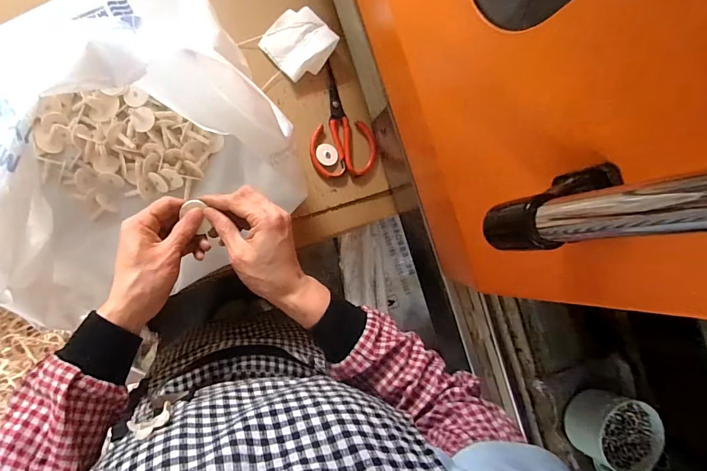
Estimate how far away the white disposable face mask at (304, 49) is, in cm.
65.6
